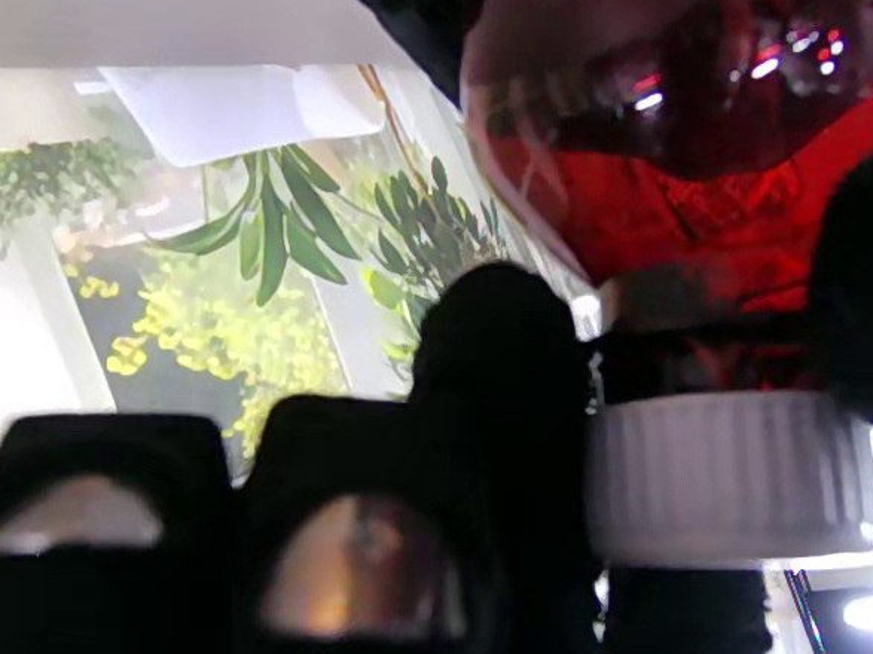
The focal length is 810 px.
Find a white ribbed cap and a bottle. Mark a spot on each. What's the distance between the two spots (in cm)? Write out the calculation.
White ribbed cap: pixel (729, 471), depth: about 7.7 cm
Bottle: pixel (708, 52), depth: about 8.2 cm
Offset across the image: about 4.2 cm
Depth offset = 8.2 - 7.7 = 0.5 cm
Total distance = sqrt(offset across the image^2 + depth offset^2) = sqrt(4.2^2 + 0.5^2) = 4.2 cm
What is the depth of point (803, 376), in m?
0.08
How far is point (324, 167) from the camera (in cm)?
70.8
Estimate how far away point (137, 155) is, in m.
0.55
